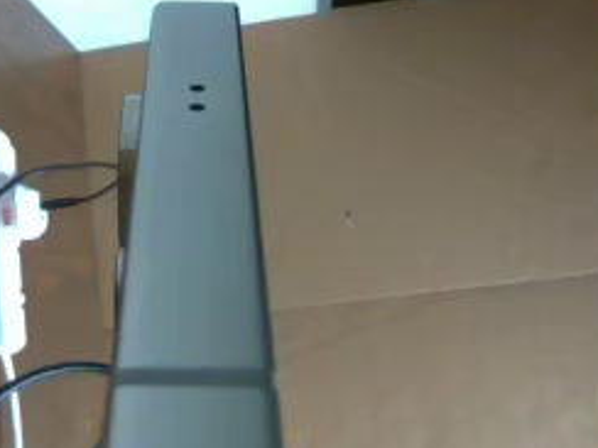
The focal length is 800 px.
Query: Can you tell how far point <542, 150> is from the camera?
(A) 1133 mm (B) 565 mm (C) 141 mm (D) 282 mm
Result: (A) 1133 mm
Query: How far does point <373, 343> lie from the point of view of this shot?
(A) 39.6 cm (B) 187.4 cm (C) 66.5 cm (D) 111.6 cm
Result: (D) 111.6 cm
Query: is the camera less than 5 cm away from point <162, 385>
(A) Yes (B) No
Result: (B) No
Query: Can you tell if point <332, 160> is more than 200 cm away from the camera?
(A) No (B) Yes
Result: (A) No
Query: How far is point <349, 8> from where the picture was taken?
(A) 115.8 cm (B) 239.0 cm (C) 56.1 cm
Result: (A) 115.8 cm
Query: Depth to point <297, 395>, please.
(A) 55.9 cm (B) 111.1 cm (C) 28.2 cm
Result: (B) 111.1 cm
